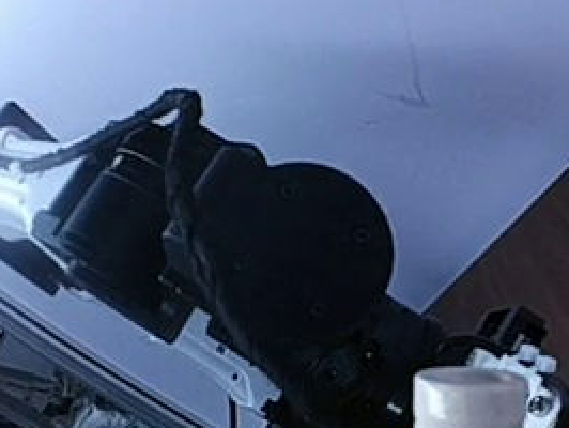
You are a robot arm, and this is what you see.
In terms of distance to the camera, which is greater: the spot at (285,255) or the spot at (150,420)?
a) the spot at (285,255)
b) the spot at (150,420)
Answer: b
In terms of distance to the camera, which is greater: the spot at (219,215) or the spot at (174,274)?
a) the spot at (174,274)
b) the spot at (219,215)
Answer: a
In terms of distance to the camera, which is greater: the spot at (178,219) or the spot at (16,129)?
a) the spot at (16,129)
b) the spot at (178,219)
Answer: a
Let me know the depth of the spot at (95,251).
a) 291 mm
b) 2492 mm
c) 1218 mm
d) 595 mm
Answer: a
Estimate how far the spot at (150,420) lies from the spot at (16,129) in the physical scene.
a) 1143 mm
b) 554 mm
Answer: b
